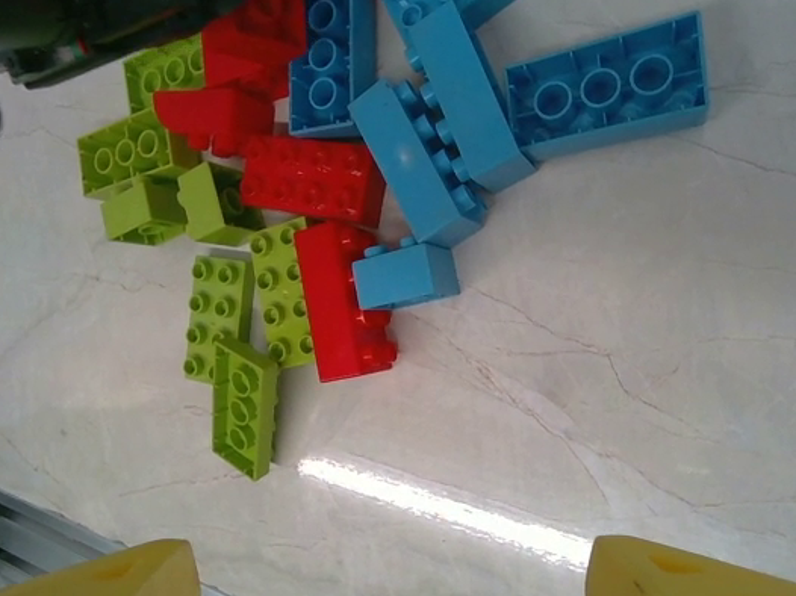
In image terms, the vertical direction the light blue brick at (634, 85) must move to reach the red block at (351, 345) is down.
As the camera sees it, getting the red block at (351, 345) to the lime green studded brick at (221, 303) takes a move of 66 millimetres to the left, 21 millimetres up and 52 millimetres forward.
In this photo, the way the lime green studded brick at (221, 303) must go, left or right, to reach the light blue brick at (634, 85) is right.
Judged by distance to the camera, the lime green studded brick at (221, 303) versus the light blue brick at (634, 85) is farther.
